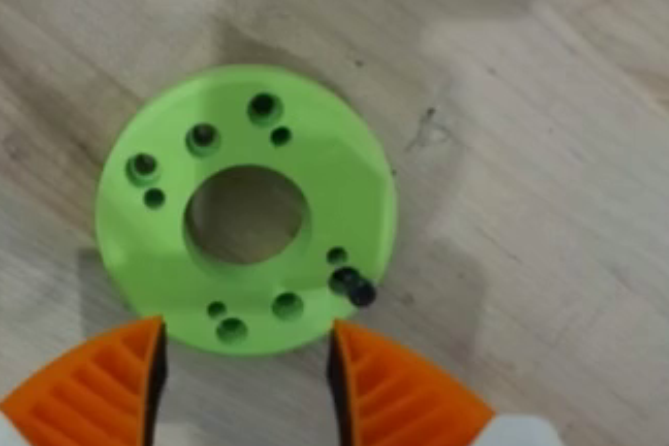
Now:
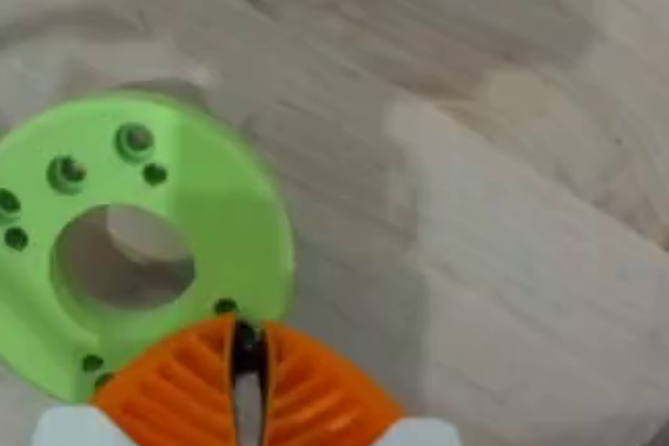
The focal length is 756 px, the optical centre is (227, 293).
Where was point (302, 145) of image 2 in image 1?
[499, 121]
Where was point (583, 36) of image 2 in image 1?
out of view
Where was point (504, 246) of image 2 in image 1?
out of view
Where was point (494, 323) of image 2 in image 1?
[656, 336]
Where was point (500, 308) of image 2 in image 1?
[667, 322]
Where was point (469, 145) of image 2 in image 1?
out of view
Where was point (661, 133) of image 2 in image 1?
out of view
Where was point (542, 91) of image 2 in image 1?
out of view
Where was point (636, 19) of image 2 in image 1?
out of view
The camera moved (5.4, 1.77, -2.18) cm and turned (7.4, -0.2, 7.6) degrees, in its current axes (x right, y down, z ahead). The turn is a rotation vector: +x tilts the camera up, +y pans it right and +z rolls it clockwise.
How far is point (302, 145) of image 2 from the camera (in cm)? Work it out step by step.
In image 1: (499, 121)
Lens distortion: small
Corrected for the turn = (499, 121) rotated by (-7.4, 0.2, -7.6) degrees = (477, 187)
Parallax in x = 477 − 302 = 175 px
Pixels from centre = 477 − 227 = 250 px
Depth = (focal length × move right − pixels from centre × move ahead) / parallax = (756 × 5.4 − 250 × (-2.18)) / 175 = (4082.4 − (-545)) / 175 = 4627.4 / 175 = 26.4 cm
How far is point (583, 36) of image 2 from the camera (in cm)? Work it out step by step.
In image 1: out of view, so can't triangulate
Depth ≈ 26.3 cm
